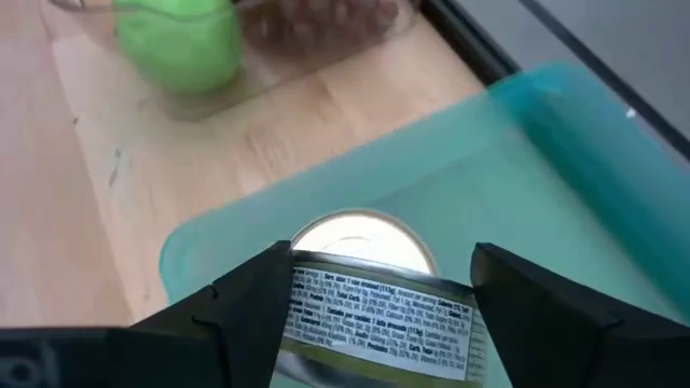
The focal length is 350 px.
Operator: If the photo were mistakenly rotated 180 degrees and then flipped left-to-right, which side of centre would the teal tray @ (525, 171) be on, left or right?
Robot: Right.
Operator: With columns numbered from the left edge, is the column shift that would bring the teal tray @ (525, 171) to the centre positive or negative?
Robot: Negative.
